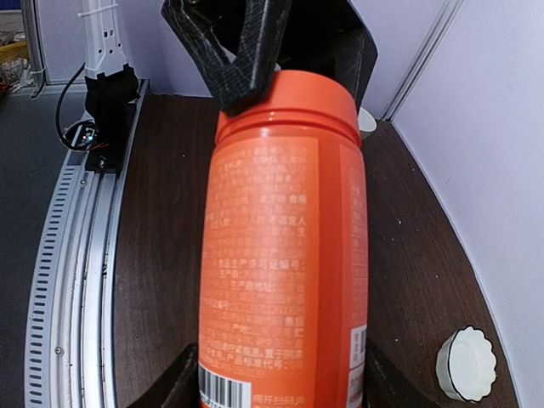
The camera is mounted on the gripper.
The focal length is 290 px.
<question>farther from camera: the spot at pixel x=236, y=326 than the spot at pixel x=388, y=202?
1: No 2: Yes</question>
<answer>1</answer>
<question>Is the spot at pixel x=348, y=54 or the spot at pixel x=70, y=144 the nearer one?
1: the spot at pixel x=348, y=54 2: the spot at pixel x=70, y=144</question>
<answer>1</answer>
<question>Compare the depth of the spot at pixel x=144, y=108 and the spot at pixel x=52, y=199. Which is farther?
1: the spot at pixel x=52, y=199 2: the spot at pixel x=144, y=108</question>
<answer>2</answer>
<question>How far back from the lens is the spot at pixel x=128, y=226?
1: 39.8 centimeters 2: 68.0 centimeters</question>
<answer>1</answer>
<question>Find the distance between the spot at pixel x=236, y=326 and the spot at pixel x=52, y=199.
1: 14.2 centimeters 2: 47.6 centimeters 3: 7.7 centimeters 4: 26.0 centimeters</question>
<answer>2</answer>
